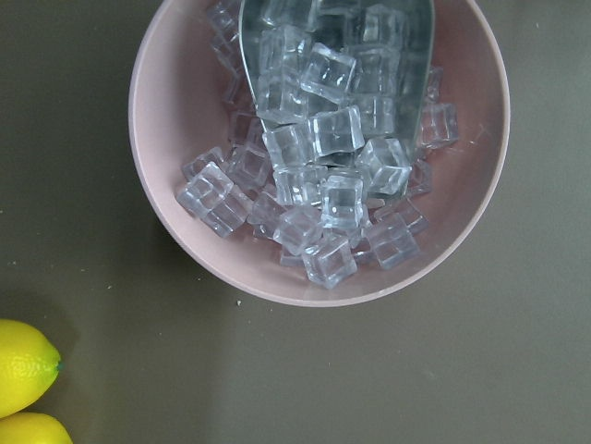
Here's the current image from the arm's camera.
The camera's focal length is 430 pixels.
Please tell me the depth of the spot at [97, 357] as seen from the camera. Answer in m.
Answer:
0.329 m
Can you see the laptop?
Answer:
Nope
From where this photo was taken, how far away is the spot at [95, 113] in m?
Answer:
0.318 m
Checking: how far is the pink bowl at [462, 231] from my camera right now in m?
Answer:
0.231 m
